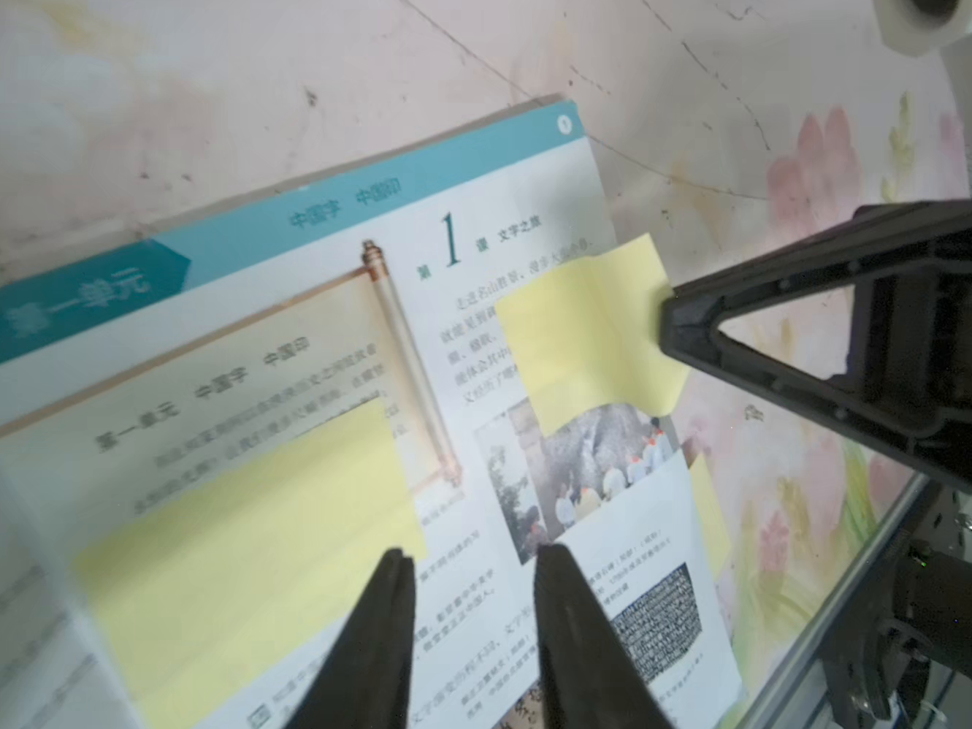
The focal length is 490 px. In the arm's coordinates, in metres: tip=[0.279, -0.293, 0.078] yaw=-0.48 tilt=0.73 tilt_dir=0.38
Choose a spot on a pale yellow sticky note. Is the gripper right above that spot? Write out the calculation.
Pale yellow sticky note: pixel (239, 570)
Spot straight below the gripper: (384, 493)
Gap right in the image ~ -0.037 m
Gap up in the image ~ -0.013 m
Image right, in the arm's axes = (cos(yaw), sin(yaw)) = (cos(-0.48), sin(-0.48)) = (0.887, -0.462)
Image up, in the arm's axes = (-sin(yaw), cos(yaw)) = (0.462, 0.887)
Move = gap right * image right + gap up * image up = -0.037 * (0.887, -0.462) + (-0.013) * (0.462, 0.887) = (-0.039, 0.006) m
Target = tip + move = (0.279, -0.293) + (-0.039, 0.006) = (0.240, -0.287) m
Length of the move = sqrt((-0.039)**2 + 0.006**2) = 0.039 m
Lined up (within 0.02 m)? 0.039 >= 0.02, so no
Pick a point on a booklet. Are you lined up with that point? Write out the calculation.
Booklet: pixel (244, 403)
Spot straight below the gripper: (384, 493)
Gap right in the image ~ -0.038 m
Gap up in the image ~ 0.027 m
Image right, in the arm's axes = (cos(yaw), sin(yaw)) = (cos(-0.48), sin(-0.48)) = (0.887, -0.462)
Image up, in the arm's axes = (-sin(yaw), cos(yaw)) = (0.462, 0.887)
Move = gap right * image right + gap up * image up = -0.038 * (0.887, -0.462) + 0.027 * (0.462, 0.887) = (-0.021, 0.042) m
Target = tip + move = (0.279, -0.293) + (-0.021, 0.042) = (0.258, -0.251) m
Length of the move = sqrt((-0.021)**2 + 0.042**2) = 0.047 m
Lined up (within 0.02 m)? 0.047 >= 0.02, so no
